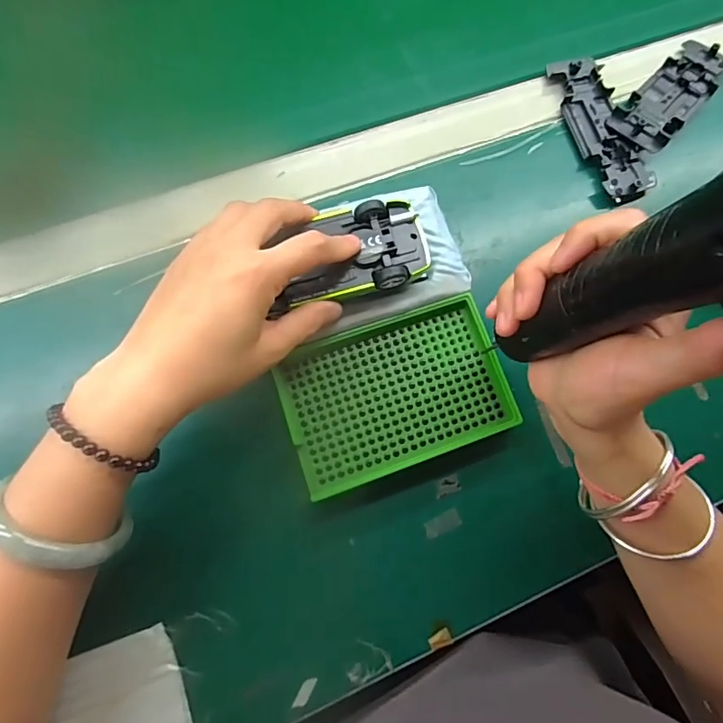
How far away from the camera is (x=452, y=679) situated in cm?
26.6

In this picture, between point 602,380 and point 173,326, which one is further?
point 173,326

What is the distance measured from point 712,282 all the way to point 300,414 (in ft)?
0.753

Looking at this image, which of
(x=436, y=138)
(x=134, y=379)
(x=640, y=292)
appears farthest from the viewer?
(x=436, y=138)

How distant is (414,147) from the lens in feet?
1.191

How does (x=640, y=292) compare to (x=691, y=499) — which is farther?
(x=691, y=499)

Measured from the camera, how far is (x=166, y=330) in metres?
0.237

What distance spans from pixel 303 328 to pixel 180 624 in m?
0.187

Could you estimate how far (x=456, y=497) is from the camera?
0.320 metres

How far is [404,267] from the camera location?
0.964 ft

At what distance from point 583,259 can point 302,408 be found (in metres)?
0.187

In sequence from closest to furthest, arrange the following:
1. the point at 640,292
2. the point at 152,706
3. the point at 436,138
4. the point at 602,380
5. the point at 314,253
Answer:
the point at 640,292 < the point at 602,380 < the point at 314,253 < the point at 152,706 < the point at 436,138

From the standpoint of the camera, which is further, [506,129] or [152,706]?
[506,129]

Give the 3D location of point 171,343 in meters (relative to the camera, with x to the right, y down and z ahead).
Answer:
(-0.088, -0.010, 0.232)

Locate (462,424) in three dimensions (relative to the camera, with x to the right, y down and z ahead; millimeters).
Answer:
(65, 39, 316)

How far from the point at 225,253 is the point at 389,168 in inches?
6.94

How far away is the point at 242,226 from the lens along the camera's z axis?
25.6 cm

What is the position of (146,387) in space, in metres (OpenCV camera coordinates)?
(-0.097, 0.010, 0.228)

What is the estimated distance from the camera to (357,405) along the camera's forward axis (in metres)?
0.315

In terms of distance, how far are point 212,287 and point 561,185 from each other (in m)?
0.279

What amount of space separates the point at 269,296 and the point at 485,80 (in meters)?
0.279

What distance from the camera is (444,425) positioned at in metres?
0.315

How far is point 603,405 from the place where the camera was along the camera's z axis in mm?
208
